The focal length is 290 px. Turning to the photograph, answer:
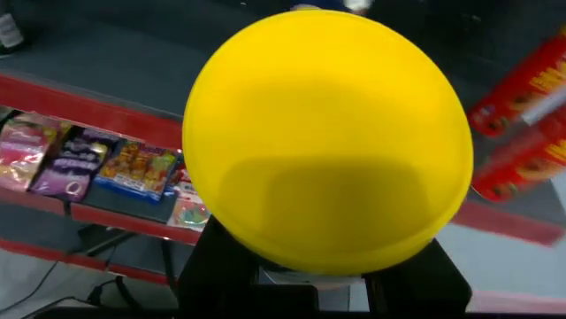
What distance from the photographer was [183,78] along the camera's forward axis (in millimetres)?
428

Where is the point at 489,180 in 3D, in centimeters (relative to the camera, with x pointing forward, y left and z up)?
(41.7, -29.5, -2.6)

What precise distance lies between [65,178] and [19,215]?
1.636 ft

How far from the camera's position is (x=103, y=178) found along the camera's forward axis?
716 mm

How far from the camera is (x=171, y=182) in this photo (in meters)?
0.756

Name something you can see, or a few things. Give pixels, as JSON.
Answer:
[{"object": "yellow-lidded cardboard crisp tube", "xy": [327, 133]}]

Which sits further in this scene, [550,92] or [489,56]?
[489,56]

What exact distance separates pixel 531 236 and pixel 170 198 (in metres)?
0.734

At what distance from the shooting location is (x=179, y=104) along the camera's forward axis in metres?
0.401

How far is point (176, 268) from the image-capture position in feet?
3.371

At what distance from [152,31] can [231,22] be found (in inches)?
5.38

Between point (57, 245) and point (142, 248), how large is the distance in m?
0.265

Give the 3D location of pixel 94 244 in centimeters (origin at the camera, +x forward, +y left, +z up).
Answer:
(98.4, 63.7, -27.6)

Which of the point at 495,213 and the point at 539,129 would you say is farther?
the point at 495,213

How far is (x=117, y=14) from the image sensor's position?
0.475 metres

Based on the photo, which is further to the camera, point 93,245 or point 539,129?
point 93,245

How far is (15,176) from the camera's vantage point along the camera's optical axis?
0.696 metres

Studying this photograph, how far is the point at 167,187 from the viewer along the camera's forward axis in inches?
29.55
